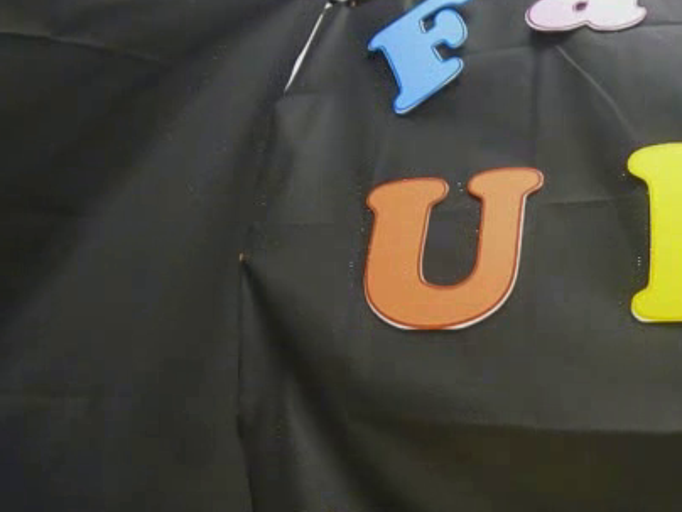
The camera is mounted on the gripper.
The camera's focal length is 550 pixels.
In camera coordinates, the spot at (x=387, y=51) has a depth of 40.7 inches.
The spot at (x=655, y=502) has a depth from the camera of 20.1 inches.
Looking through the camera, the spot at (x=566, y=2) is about 32.4 inches away.
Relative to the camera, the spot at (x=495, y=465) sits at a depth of 25.3 inches.
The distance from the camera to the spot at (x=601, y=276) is 24.9 inches.
